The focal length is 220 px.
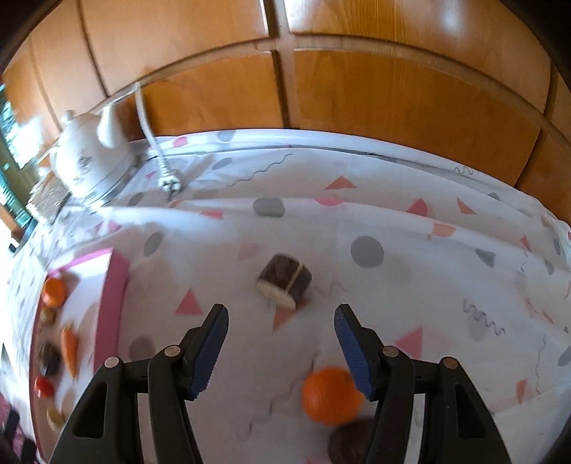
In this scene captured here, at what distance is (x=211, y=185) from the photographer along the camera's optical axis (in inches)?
10.04

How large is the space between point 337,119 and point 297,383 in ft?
0.95

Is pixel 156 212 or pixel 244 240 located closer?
pixel 244 240

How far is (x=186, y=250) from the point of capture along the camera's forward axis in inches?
7.77

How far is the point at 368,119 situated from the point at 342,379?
27.7cm

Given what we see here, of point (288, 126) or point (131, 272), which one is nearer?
point (131, 272)

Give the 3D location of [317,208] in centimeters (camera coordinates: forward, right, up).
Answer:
(18.6, 3.2, 3.5)

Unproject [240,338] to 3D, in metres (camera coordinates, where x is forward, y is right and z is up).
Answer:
(0.151, -0.029, -0.066)

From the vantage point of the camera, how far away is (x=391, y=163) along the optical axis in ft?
0.72

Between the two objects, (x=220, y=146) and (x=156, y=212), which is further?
(x=220, y=146)

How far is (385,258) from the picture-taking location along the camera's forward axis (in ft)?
0.56

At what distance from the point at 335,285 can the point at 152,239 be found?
193 mm

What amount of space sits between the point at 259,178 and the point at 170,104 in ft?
0.74

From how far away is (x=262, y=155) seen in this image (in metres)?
0.27

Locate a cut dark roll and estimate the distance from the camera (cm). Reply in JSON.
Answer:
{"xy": [284, 285], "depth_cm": 14.0}

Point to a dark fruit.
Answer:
(348, 443)

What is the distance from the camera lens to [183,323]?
0.522 ft

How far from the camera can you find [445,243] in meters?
0.16

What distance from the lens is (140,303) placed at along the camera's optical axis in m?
0.17
